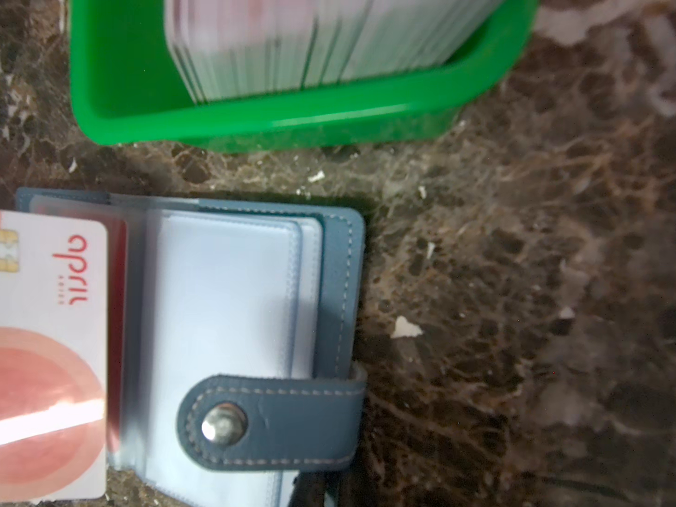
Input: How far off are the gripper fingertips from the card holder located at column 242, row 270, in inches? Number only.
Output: 2.4
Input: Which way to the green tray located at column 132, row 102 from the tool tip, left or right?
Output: left
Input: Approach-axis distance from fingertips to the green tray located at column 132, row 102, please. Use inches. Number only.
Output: 1.0
